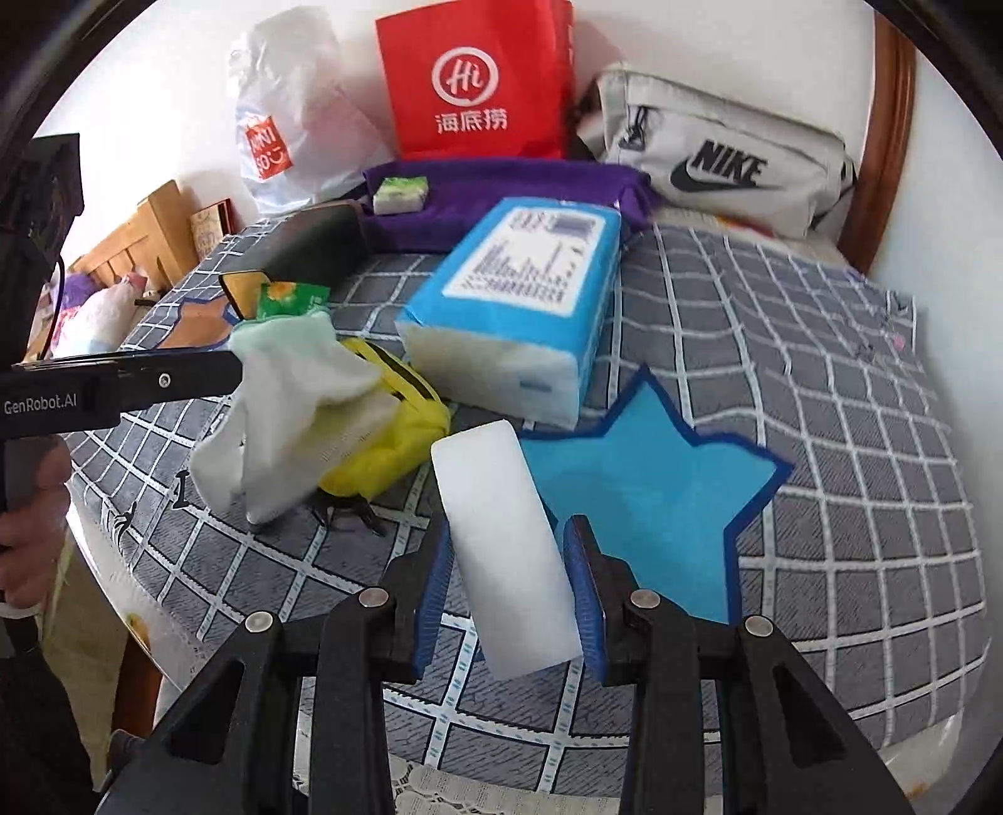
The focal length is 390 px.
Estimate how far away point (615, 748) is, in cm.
10.3
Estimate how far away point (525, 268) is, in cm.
18.6
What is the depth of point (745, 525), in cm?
14.9
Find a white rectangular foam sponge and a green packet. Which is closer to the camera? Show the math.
White rectangular foam sponge: at (520, 598), depth ≈ 9.7 cm
Green packet: at (280, 298), depth ≈ 22.4 cm
Compare the depths: 9.7 < 22.4
Closer: white rectangular foam sponge
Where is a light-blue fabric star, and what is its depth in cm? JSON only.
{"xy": [666, 496], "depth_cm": 16.3}
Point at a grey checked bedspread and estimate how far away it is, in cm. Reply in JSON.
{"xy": [785, 352], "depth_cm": 21.4}
